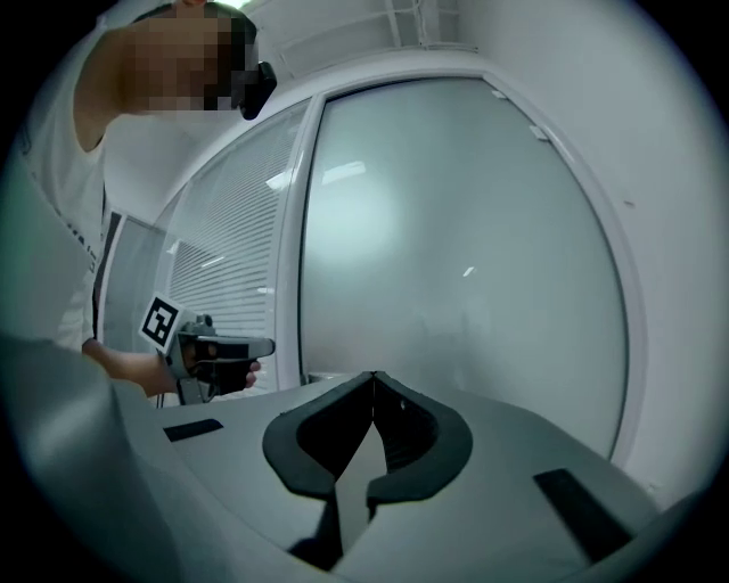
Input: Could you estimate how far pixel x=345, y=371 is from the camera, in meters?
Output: It's 0.370 m away.
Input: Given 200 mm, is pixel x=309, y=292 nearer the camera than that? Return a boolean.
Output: false
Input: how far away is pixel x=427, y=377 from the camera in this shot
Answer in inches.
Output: 13.0 in.
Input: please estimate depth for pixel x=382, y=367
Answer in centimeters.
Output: 35.6 cm from the camera.
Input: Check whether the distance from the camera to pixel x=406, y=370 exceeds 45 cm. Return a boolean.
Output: false
